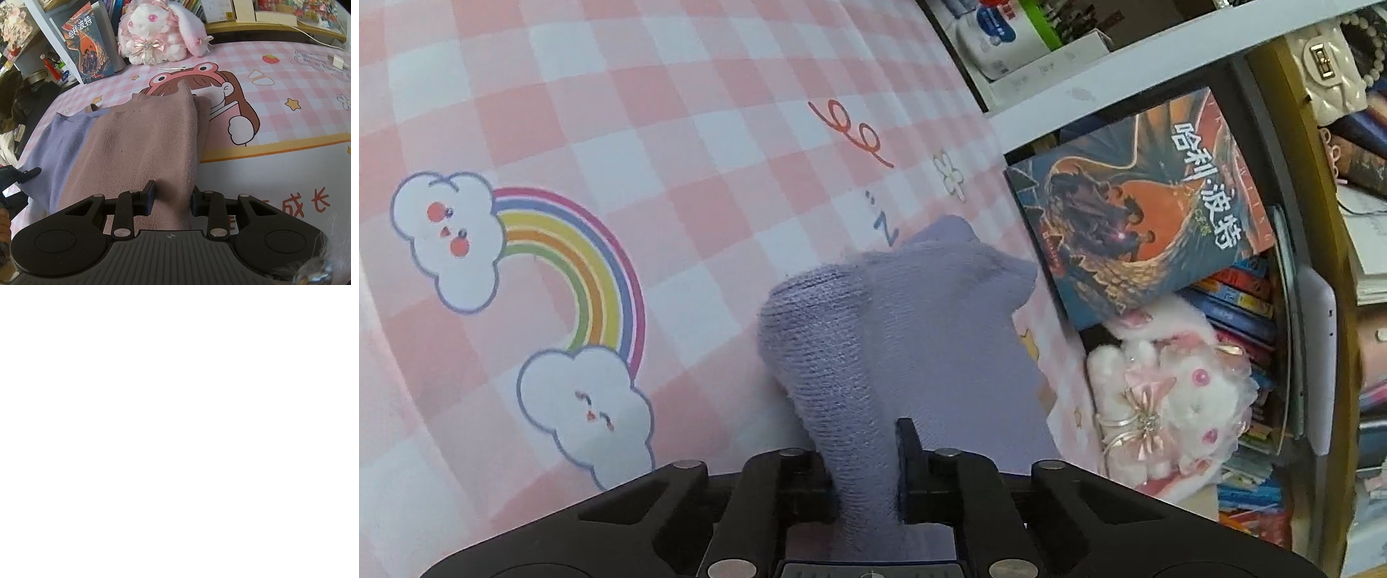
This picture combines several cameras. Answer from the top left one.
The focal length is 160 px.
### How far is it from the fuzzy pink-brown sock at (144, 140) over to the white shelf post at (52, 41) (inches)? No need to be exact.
Around 20 inches.

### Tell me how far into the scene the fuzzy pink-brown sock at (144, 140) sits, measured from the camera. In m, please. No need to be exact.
Around 0.18 meters.

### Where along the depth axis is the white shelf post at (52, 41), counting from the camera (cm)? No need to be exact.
Around 35 centimeters.

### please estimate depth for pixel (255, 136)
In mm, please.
Around 174 millimeters.

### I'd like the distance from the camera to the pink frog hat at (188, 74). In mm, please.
Around 293 millimeters.

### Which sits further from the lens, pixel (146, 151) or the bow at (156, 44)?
The bow at (156, 44).

